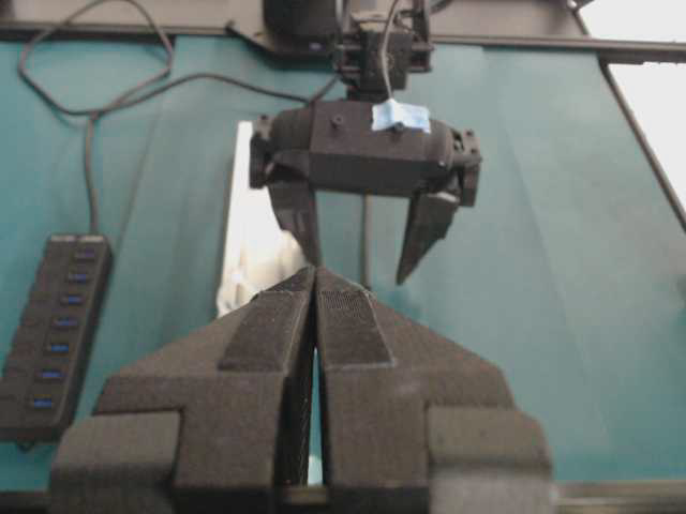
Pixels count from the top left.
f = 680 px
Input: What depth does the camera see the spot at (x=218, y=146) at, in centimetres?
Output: Roughly 61.7 centimetres.
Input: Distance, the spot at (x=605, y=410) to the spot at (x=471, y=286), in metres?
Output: Just about 0.129 metres.
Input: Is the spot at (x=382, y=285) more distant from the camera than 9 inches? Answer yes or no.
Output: yes
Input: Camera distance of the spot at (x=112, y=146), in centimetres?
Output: 61.1 centimetres, roughly.
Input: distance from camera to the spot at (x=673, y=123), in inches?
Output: 26.2 inches from the camera.
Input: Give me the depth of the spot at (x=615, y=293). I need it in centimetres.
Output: Around 51.6 centimetres.
